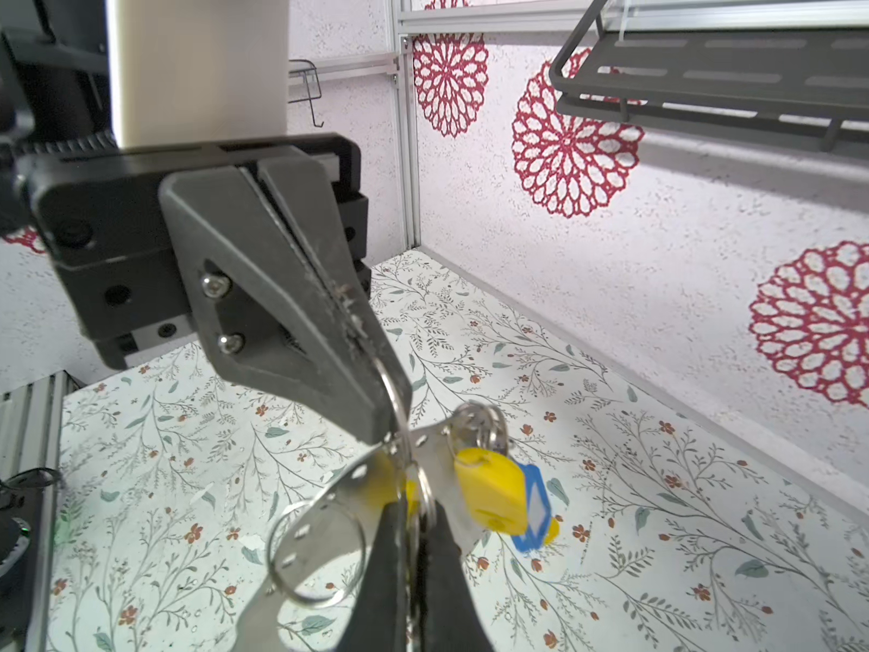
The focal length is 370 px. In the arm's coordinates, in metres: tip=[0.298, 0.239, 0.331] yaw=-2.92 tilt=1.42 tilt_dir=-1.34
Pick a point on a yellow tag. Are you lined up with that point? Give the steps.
Yellow tag: at (489, 474)
Where the gripper would land, going straight down: (411, 525)
Offset right in the image ≈ 0.022 m
Offset up in the image ≈ 0.012 m
Image right, in the arm's axes = (cos(yaw), sin(yaw)) = (cos(-2.92), sin(-2.92)) = (-0.976, -0.220)
Image up, in the arm's axes = (-sin(yaw), cos(yaw)) = (0.220, -0.976)
Move = offset right * image right + offset up * image up = 0.022 * (-0.976, -0.220) + 0.012 * (0.220, -0.976) = (-0.019, -0.017) m
Target = tip + move = (0.298, 0.239) + (-0.019, -0.017) = (0.279, 0.222) m
Distance to move = sqrt((-0.019)^2 + (-0.017)^2) = 0.025 m
Lined up (within 0.02 m)? 0.025 >= 0.02, so no
